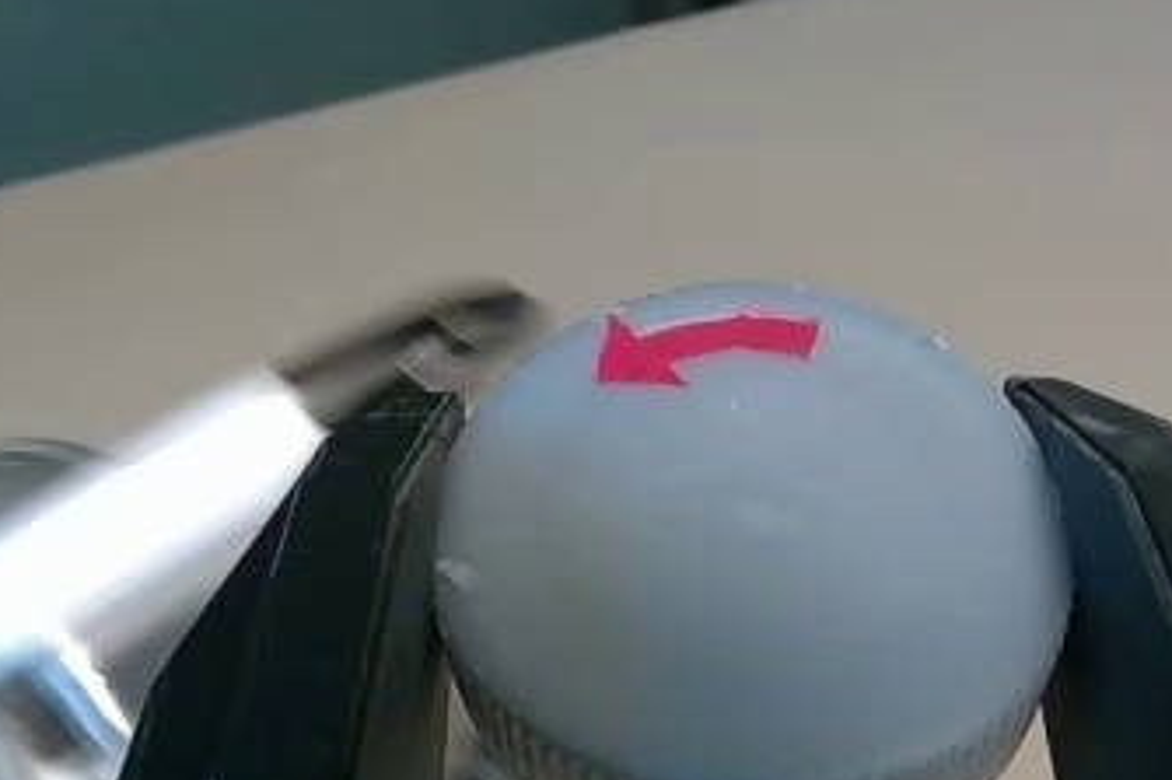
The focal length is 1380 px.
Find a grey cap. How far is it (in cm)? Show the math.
Location: (750, 568)
Endpoints: (435, 578), (1068, 578)
Apparent size = 1068 - 435 = 633 px
Actual size: about 4.9 cm
Distance from the camera = focal length * actual size / apparent size = 1380 * 4.9 / 633 = 10.7 cm
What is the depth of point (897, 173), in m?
0.730
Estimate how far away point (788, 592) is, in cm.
10.2
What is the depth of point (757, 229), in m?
0.683
